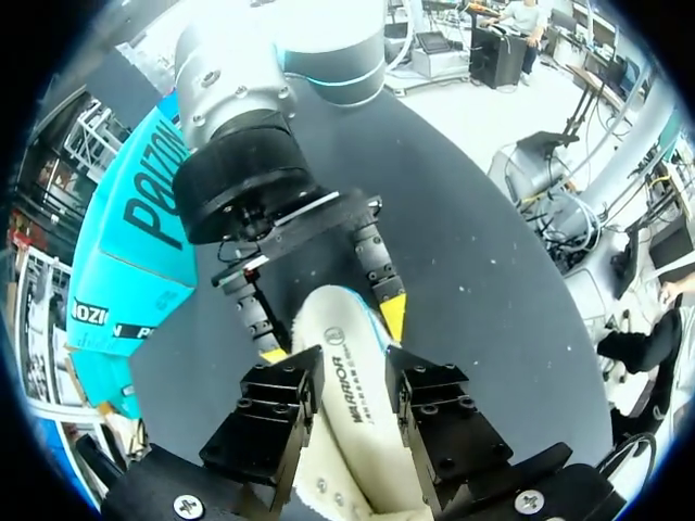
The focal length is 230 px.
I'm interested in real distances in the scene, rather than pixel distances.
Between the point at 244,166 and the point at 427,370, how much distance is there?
4.24 inches

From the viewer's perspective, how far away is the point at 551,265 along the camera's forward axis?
0.17 metres

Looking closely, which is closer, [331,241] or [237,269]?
[237,269]

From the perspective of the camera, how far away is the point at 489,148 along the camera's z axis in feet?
3.42

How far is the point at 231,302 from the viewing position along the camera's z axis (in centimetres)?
23.0

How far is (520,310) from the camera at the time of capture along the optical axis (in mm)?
165

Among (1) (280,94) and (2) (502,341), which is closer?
(1) (280,94)

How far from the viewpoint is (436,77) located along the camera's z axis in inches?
47.58

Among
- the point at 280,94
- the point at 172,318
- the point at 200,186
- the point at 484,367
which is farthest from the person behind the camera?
the point at 172,318

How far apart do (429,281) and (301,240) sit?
0.380ft

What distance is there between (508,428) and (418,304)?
0.502ft

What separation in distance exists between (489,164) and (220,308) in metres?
1.33

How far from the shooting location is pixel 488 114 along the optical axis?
112.7 centimetres

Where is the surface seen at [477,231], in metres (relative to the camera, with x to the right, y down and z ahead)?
(0.117, -0.034, 0.196)

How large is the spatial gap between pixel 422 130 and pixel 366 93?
86 mm

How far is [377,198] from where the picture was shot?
0.14 metres

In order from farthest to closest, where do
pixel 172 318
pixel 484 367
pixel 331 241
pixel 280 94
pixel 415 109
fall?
pixel 415 109 > pixel 172 318 > pixel 331 241 > pixel 484 367 > pixel 280 94

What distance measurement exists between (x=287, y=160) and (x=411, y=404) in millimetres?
106

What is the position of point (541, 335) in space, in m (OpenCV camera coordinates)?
(0.172, 0.063, 0.152)

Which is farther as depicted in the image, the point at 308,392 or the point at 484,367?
the point at 484,367

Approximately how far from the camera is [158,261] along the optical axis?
191 millimetres

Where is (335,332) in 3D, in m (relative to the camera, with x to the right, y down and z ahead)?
(-0.013, 0.042, 0.143)

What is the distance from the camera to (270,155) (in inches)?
3.10
